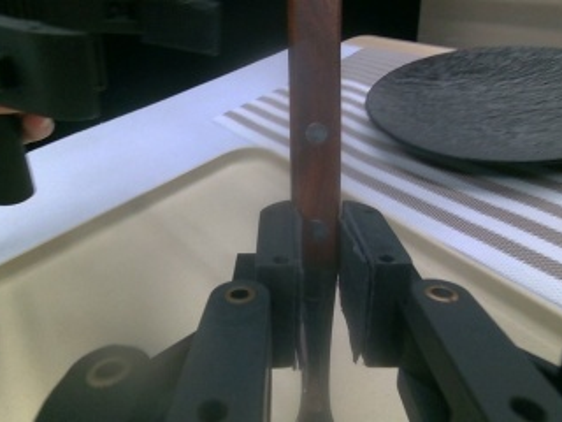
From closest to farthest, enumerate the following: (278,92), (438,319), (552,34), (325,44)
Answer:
(438,319)
(325,44)
(278,92)
(552,34)

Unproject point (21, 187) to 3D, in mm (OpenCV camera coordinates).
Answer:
(-147, -13, 215)

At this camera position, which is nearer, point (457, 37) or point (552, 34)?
point (552, 34)

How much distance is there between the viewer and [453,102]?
33.3cm

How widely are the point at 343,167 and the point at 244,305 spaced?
0.801ft

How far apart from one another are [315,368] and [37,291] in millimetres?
217

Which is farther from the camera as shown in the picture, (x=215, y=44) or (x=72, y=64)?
(x=215, y=44)

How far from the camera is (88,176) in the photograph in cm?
36.4

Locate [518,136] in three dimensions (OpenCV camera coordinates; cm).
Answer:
(17.3, -5.4, 27.6)

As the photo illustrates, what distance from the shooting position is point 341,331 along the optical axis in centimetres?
18.7

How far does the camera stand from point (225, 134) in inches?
15.02

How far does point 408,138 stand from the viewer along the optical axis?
11.30 inches

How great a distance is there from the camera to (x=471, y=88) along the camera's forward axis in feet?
1.139

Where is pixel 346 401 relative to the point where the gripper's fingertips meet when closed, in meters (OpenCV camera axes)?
(0.019, 0.074, 0.048)

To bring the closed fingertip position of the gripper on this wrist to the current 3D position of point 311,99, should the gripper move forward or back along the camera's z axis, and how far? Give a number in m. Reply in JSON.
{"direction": "back", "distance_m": 0.025}

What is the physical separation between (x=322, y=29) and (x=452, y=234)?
17.6 cm

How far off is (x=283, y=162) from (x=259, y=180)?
0.024 m

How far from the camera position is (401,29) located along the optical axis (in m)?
1.214

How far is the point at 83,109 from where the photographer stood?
0.334 feet

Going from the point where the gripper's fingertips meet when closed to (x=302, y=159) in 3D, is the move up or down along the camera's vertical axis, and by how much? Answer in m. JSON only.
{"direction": "up", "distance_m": 0.018}

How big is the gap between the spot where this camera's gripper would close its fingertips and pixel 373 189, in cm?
17.2

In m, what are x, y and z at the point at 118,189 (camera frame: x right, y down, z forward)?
(-0.143, -0.019, 0.337)

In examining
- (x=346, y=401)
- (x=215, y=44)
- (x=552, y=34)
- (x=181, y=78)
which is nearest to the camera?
(x=346, y=401)

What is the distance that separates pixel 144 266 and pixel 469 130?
0.259 meters

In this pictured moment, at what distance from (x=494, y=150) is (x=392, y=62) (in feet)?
0.760

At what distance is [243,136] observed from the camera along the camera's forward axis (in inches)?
14.66

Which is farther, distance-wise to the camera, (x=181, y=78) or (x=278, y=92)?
(x=181, y=78)
